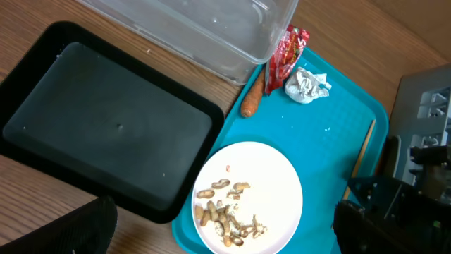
Operator: Report the distance the teal tray at (x=317, y=130) lies ahead of the fingertips along the gripper's heading. Measure in centimeters. Leave out the unit.
Robot: 31.7
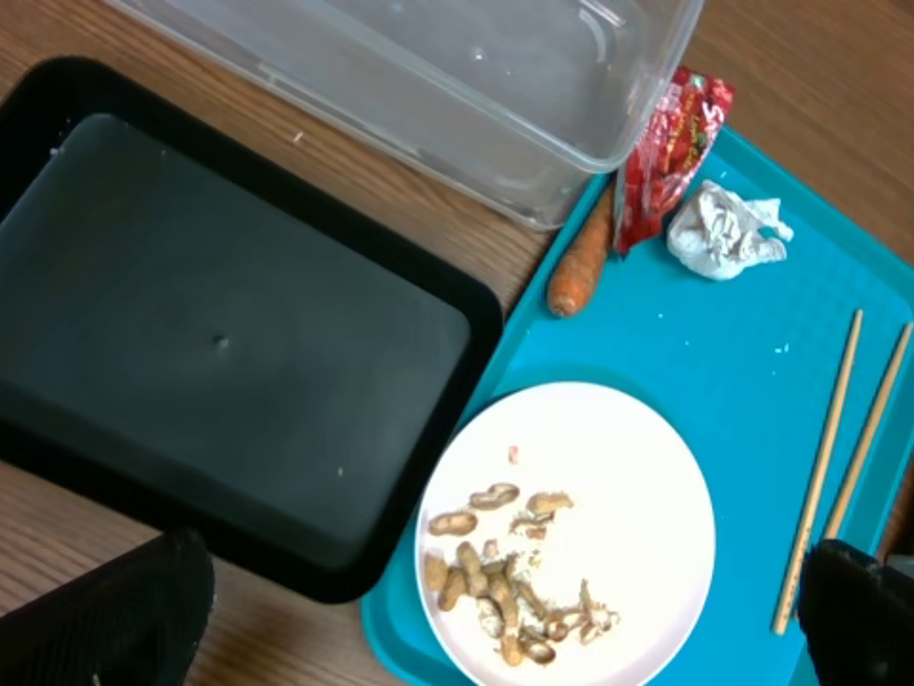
Operator: Report the distance the teal tray at (x=720, y=351) lies ahead of the fingertips along the gripper's heading. Measure in centimeters. Leave out the unit.
Robot: 31.1
